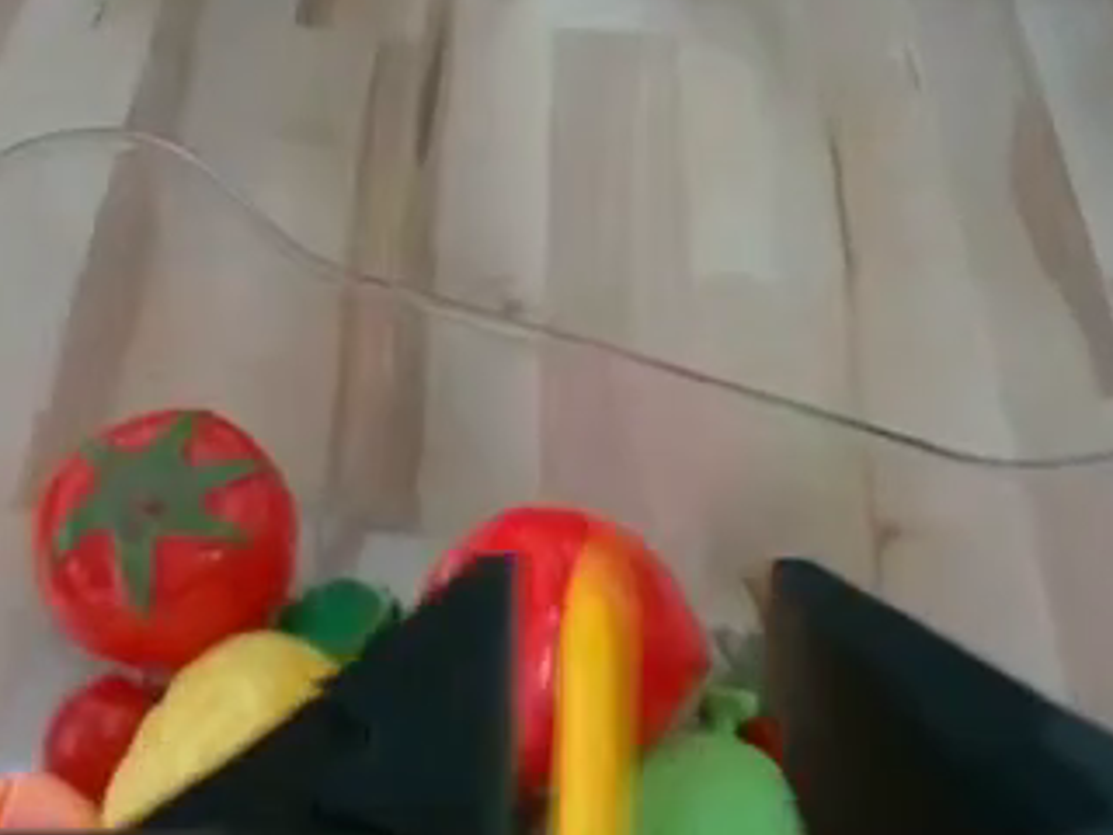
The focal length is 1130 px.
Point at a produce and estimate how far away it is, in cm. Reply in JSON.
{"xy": [165, 506], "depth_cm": 22.6}
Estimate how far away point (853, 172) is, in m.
0.37
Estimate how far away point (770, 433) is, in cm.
31.4
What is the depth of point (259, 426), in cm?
29.7
